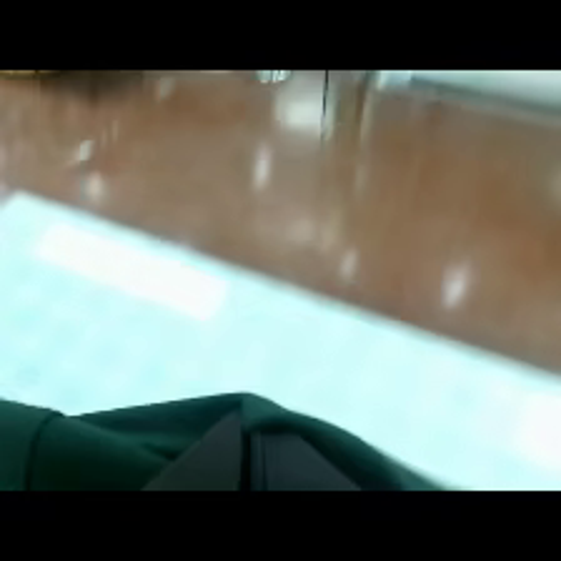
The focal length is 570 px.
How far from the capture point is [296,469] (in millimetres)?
143

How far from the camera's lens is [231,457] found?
0.15 metres

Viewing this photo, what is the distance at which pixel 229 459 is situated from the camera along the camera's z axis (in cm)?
14.9

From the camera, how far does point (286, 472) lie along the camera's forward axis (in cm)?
14.2
